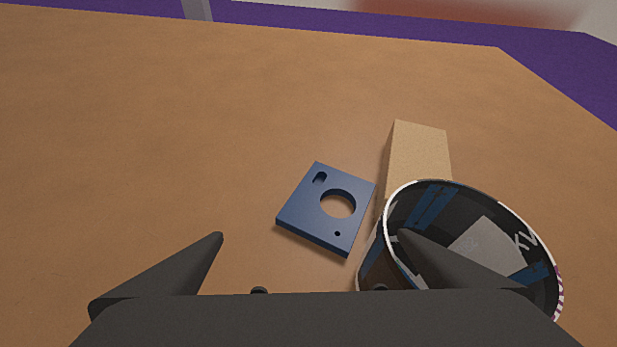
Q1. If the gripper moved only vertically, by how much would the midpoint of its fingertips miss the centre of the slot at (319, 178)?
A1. 0.111 m

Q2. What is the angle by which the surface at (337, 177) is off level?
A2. 0 deg

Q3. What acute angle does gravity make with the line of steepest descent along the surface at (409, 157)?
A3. 90 deg

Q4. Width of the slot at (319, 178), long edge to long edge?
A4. 0.012 m

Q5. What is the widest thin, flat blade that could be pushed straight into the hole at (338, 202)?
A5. 0.037 m

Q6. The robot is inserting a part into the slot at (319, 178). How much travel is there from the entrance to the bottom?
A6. 0.009 m

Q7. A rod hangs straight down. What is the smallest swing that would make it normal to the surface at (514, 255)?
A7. 90 deg

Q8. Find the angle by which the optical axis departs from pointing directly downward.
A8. 43 deg

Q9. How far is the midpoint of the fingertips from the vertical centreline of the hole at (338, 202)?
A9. 0.086 m

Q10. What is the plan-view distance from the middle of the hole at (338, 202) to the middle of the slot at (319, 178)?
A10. 0.036 m

